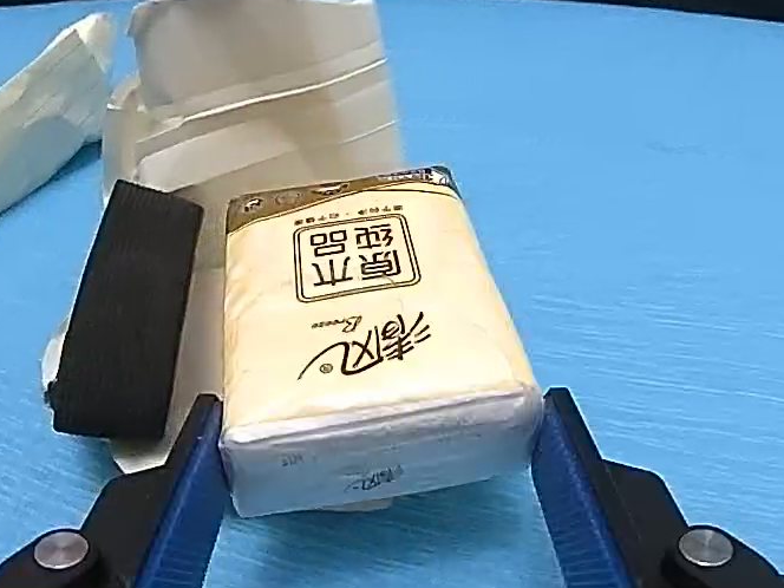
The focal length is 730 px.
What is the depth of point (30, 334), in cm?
19.8
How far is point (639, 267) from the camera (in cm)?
18.8
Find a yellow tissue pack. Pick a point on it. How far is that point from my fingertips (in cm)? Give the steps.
Where the fingertips would meet: at (387, 436), depth ~ 12.9 cm
Yellow tissue pack: at (368, 325), depth ~ 12.2 cm
Forward = object depth - fingertip depth = 12.2 - 12.9 = -0.7 cm
Right of the fingertips ~ -0.3 cm
Down from the fingertips ~ -2.2 cm
Straight-line distance = sqrt(forward**2 + right**2 + down**2) = sqrt((-0.7)**2 + (-0.3)**2 + (-2.2)**2) = 2.3 cm
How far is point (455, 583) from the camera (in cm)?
13.7
